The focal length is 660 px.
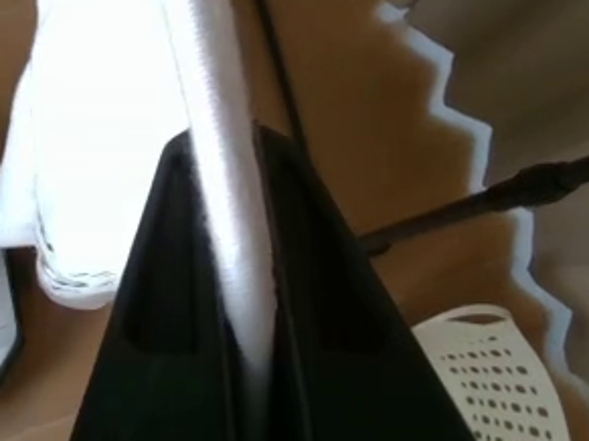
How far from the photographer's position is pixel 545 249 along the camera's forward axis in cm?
147.0

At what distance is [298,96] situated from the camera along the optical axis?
1426 millimetres

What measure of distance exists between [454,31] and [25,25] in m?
0.927

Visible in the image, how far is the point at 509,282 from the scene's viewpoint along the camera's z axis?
150.7 centimetres

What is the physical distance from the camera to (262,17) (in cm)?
142.7

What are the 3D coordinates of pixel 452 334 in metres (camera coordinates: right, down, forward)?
(0.267, 0.197, 1.208)

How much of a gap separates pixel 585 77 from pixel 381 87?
0.430 meters

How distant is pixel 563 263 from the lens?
4.675ft

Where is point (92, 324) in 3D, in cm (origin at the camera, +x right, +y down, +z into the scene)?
(-39.5, 20.4, 123.6)

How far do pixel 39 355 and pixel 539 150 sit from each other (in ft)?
3.464

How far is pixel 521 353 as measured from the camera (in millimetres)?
1143

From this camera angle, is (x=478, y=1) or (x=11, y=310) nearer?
(x=11, y=310)

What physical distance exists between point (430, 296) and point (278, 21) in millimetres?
679

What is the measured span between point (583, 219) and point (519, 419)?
396 millimetres

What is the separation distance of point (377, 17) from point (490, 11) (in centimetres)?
26.8

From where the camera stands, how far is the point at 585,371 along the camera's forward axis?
148.6cm

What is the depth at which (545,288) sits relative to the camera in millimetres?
1516

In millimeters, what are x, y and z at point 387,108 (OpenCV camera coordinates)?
(199, -250, 1480)

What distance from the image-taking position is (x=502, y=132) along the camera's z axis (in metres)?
1.468
